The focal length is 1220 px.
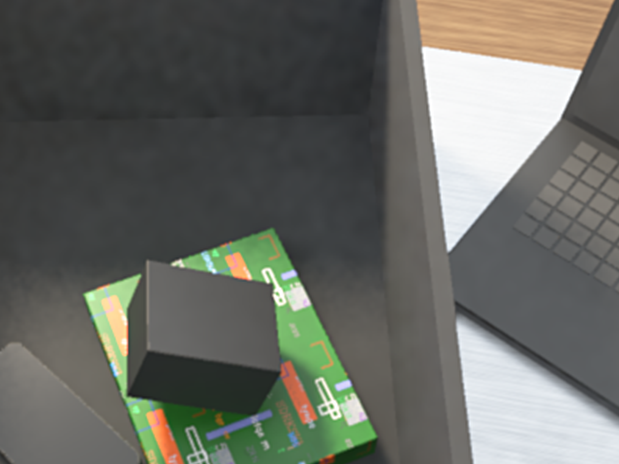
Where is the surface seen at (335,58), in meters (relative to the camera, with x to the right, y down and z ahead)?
(0.021, -0.143, 1.011)

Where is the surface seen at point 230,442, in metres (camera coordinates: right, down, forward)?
(-0.057, 0.152, 0.875)

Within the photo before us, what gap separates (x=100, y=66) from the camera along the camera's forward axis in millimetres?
1004

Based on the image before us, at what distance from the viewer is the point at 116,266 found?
3.231 feet

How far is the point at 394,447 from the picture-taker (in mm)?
910

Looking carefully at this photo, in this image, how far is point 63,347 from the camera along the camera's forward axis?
944 millimetres

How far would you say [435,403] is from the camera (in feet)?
2.399

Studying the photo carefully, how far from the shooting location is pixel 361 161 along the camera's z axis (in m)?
1.049

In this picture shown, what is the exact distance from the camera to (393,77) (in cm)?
90.1

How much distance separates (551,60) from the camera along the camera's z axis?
2200mm

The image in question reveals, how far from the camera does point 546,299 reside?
38.31 inches

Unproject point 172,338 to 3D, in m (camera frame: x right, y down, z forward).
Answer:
(-0.092, 0.072, 0.818)
